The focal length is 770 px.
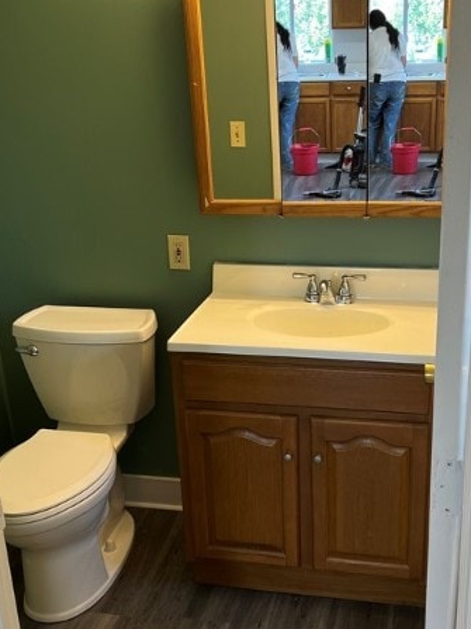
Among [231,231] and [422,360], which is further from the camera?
[231,231]

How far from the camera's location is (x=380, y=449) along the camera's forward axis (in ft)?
6.87

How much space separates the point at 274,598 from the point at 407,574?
0.44 meters

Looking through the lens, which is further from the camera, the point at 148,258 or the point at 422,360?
the point at 148,258

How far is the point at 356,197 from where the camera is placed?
7.70ft

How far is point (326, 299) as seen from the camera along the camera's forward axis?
241 cm

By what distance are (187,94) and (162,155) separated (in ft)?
0.67

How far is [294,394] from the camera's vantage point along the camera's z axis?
212 centimetres

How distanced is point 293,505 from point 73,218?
1.20 metres

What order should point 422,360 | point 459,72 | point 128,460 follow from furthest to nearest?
1. point 128,460
2. point 422,360
3. point 459,72

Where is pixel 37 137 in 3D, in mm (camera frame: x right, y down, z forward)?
(-640, -572, 2587)

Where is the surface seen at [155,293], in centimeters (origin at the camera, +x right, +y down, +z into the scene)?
(-27, -7, 265)

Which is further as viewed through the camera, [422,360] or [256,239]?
[256,239]

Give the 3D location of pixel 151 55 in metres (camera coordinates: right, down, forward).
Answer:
(-0.25, -0.78, 2.41)

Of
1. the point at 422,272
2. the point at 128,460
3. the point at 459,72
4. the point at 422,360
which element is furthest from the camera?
the point at 128,460

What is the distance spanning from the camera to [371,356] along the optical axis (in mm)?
2018

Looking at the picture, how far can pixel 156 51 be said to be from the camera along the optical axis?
2401 mm

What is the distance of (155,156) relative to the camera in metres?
2.51

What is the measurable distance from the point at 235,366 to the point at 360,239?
61cm

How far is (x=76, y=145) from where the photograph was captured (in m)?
2.56

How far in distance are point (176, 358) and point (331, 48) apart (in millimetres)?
986

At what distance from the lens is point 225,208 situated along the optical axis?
8.04 ft

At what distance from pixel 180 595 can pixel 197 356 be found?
81 centimetres
